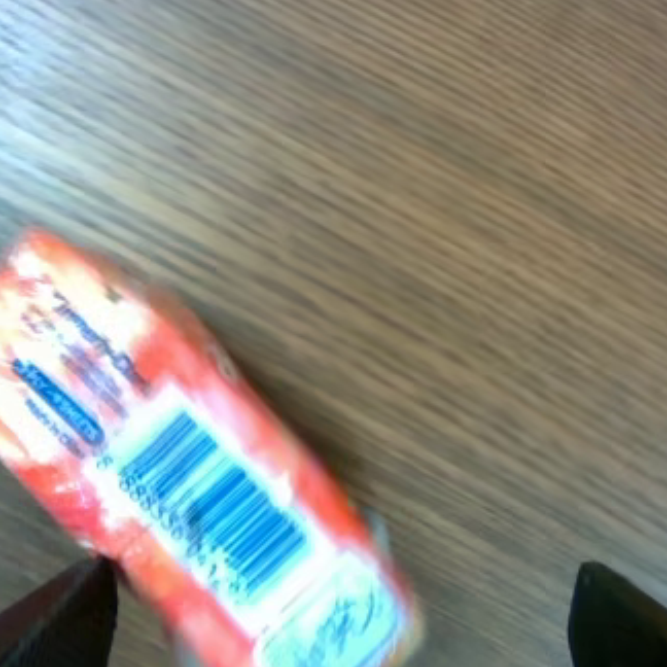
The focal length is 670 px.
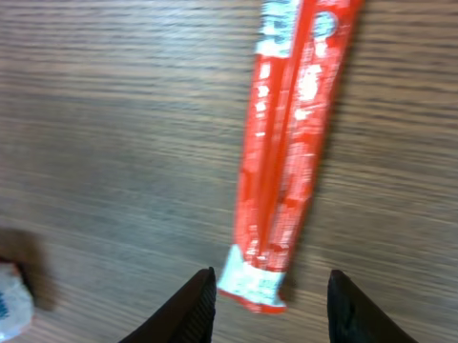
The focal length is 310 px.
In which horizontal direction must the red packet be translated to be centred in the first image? right
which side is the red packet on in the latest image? right
